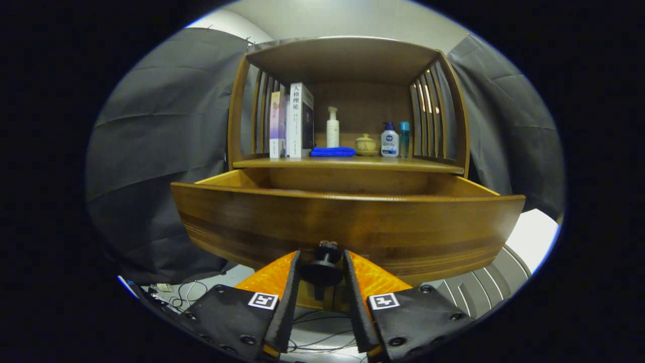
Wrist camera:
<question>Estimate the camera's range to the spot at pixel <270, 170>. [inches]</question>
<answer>18.1 in</answer>
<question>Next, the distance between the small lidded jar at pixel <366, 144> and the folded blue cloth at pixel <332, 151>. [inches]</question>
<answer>4.7 in</answer>
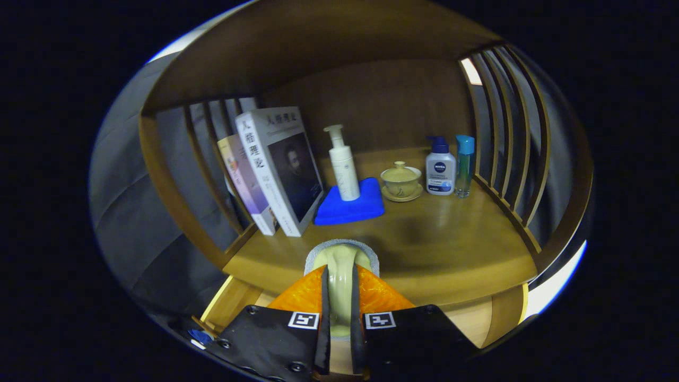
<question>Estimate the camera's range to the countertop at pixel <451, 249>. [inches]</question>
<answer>8.2 in</answer>
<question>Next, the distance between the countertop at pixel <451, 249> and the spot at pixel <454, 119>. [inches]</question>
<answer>13.2 in</answer>
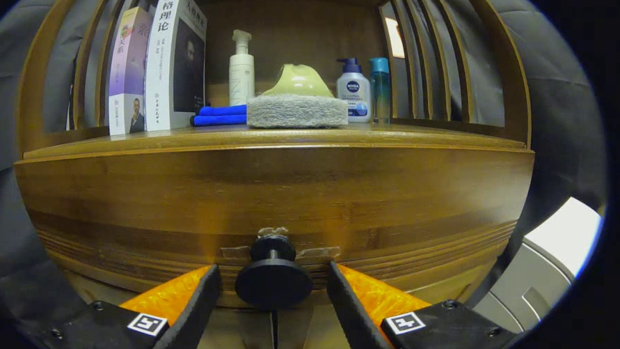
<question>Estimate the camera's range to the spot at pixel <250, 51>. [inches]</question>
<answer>16.3 in</answer>
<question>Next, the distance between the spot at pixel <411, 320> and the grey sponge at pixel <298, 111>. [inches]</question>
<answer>5.4 in</answer>
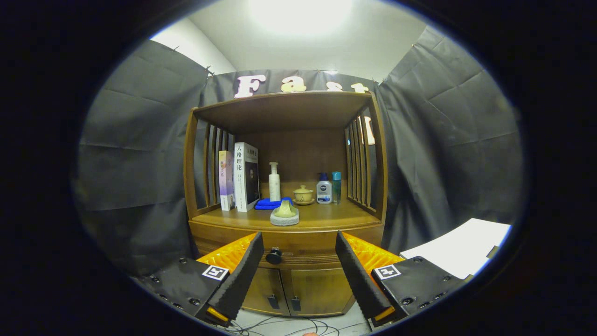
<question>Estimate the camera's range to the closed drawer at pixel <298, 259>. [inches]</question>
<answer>12.7 in</answer>
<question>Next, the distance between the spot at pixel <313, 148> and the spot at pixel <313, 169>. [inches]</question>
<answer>4.4 in</answer>
